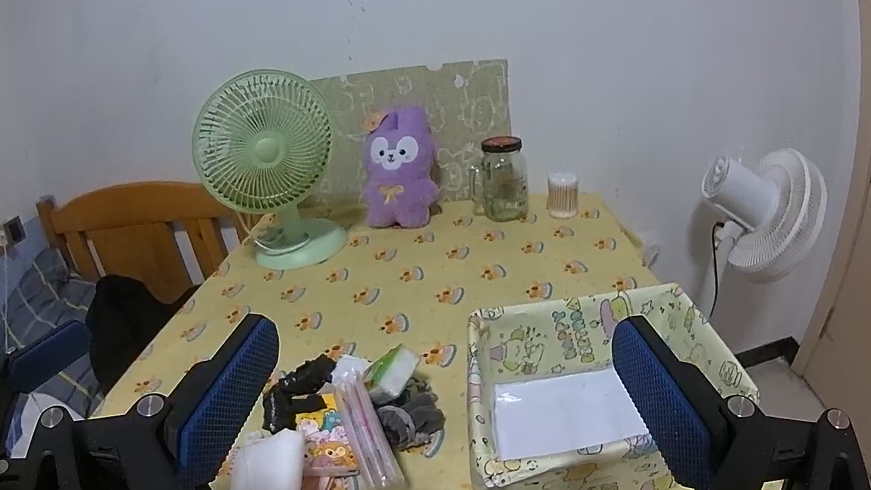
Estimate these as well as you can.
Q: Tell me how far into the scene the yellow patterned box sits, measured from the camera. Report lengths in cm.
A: around 33.2 centimeters
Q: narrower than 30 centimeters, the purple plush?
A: yes
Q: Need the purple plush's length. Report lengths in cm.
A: around 22.2 centimeters
